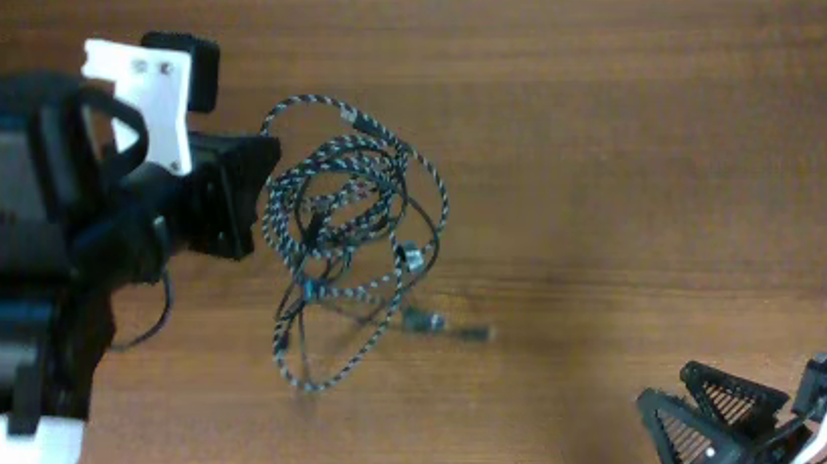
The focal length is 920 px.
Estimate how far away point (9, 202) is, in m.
0.44
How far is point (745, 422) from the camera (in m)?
0.73
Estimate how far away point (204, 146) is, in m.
0.55
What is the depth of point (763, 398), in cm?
71.6
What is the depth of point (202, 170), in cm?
53.4
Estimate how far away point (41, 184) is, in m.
0.44
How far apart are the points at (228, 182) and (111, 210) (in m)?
0.07
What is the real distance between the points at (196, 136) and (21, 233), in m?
0.15
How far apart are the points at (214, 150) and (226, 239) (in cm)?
5.3
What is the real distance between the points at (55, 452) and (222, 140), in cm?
21.8
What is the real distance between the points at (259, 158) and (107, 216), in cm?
14.6
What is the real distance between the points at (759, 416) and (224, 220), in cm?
44.1
